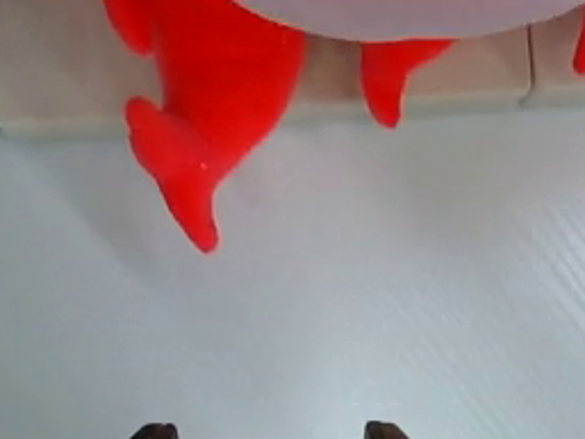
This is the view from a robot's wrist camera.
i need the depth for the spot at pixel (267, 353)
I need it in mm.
398 millimetres or so.
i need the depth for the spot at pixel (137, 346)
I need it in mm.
396 millimetres or so.
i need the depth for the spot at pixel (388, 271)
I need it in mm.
405 millimetres or so.
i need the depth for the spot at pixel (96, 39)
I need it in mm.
384 millimetres or so.
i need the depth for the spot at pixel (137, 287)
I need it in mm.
399 millimetres or so.
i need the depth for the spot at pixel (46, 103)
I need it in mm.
381 millimetres or so.
